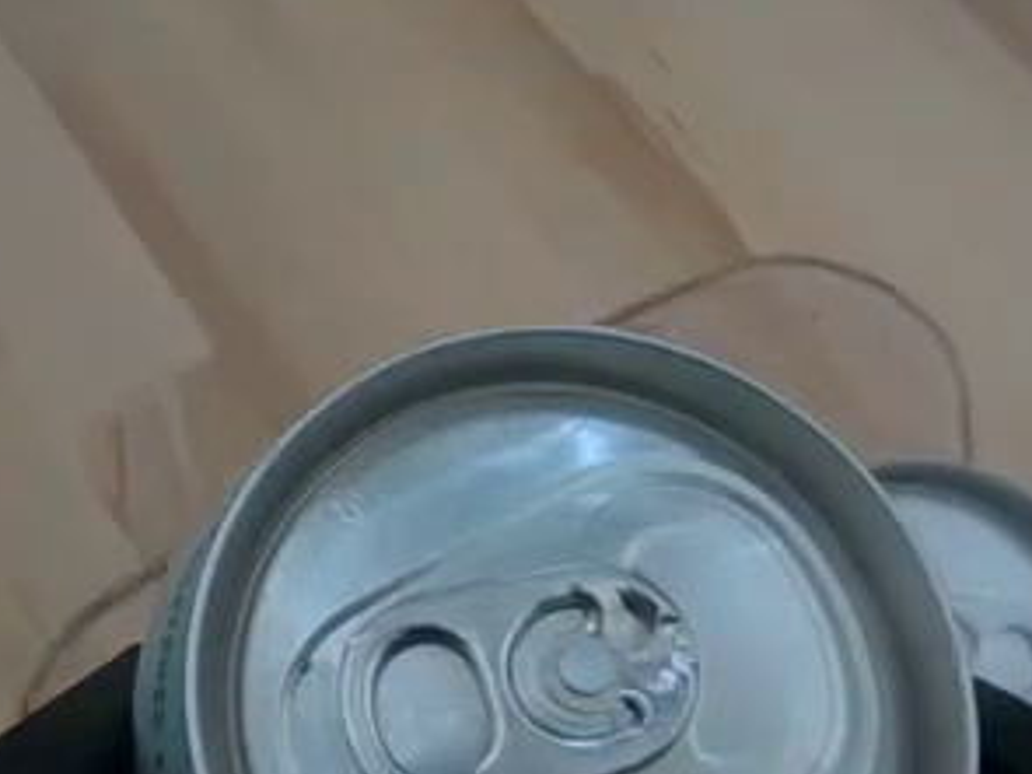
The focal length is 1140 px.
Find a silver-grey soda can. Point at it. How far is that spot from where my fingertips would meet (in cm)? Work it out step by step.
Where the fingertips would meet: at (509, 676), depth ≈ 10.9 cm
Silver-grey soda can: at (557, 705), depth ≈ 8.3 cm
Forward = object depth − fingertip depth = 8.3 − 10.9 = -2.6 cm
Right of the fingertips ≈ 0.1 cm
Down from the fingertips ≈ -0.2 cm
Distance = √(forward² + right² + down²) = √((-2.6)² + 0.1² + (-0.2)²) = 2.6 cm
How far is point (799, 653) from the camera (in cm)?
8.4
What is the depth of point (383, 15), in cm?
35.2
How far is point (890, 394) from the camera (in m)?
0.307
